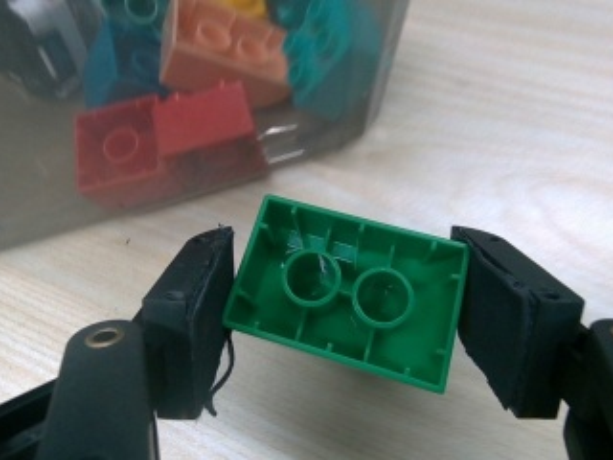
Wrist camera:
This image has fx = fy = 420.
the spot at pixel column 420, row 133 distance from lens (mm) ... 167
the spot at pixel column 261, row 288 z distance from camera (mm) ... 90
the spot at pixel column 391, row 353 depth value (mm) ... 82
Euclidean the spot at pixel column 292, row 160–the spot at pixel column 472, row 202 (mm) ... 70
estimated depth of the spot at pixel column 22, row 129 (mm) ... 184
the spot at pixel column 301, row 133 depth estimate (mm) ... 168
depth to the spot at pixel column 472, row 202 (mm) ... 153
